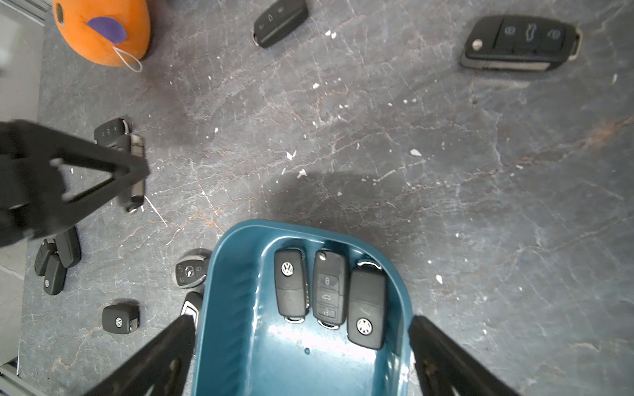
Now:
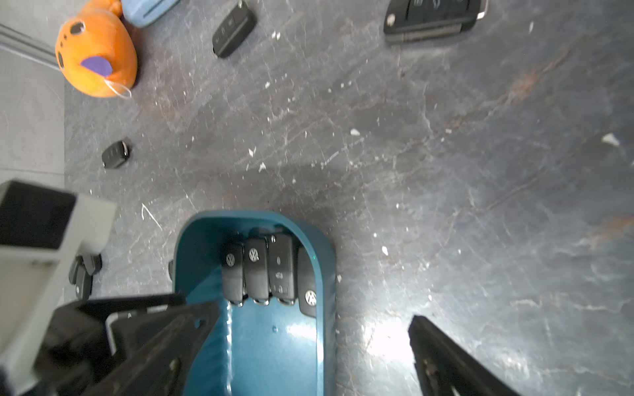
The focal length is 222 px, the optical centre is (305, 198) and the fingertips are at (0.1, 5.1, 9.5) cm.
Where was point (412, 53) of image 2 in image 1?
[487, 81]
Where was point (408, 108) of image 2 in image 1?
[478, 137]
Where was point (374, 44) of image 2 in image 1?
[446, 64]
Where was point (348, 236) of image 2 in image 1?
[399, 260]
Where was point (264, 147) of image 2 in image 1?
[305, 152]
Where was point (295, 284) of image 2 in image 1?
[345, 309]
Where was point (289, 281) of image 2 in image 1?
[337, 305]
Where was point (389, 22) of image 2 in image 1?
[474, 46]
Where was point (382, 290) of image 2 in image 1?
[432, 319]
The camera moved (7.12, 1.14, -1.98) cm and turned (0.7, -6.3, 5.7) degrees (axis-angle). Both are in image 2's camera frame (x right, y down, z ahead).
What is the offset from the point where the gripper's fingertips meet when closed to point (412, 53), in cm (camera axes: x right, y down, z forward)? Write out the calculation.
In image 1: (487, 81)
Lens distortion: small
With the camera's turn undone = (487, 81) rotated by (-0.7, 6.3, -5.7) degrees = (516, 52)
Disparity in x = 516 - 412 = 104 px
Pixels from centre = 516 - 305 = 211 px
Depth = (focal length · move right - pixels from centre · move ahead) / disparity = (222 · 7.12 - 211 · (-1.98)) / 104 = (1580.64 - (-417.78)) / 104 = 1998.42 / 104 = 19.2 cm
Right of the camera ≈ 9.3 cm
Down from the camera ≈ -11.7 cm
From the fingertips = (right, down, depth) - fingertips = (9.3, -11.7, 19.2) - (0.1, 5.1, 9.5) = (9.2, -16.8, 9.7) cm
Is that point where the fingertips would close? no
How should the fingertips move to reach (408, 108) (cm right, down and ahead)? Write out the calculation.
In image 1: (478, 137)
Lens distortion: small
With the camera's turn undone = (478, 137) rotated by (-0.7, 6.3, -5.7) degrees = (512, 114)
Disparity in x = 512 - 408 = 104 px
Pixels from centre = 512 - 305 = 207 px
Depth = (focal length · move right - pixels from centre · move ahead) / disparity = (222 · 7.12 - 207 · (-1.98)) / 104 = (1580.64 - (-409.86)) / 104 = 1990.5 / 104 = 19.1 cm
Right of the camera ≈ 9.0 cm
Down from the camera ≈ -7.2 cm
From the fingertips = (right, down, depth) - fingertips = (9.0, -7.2, 19.1) - (0.1, 5.1, 9.5) = (8.9, -12.3, 9.6) cm
Is that point where the fingertips would close? no
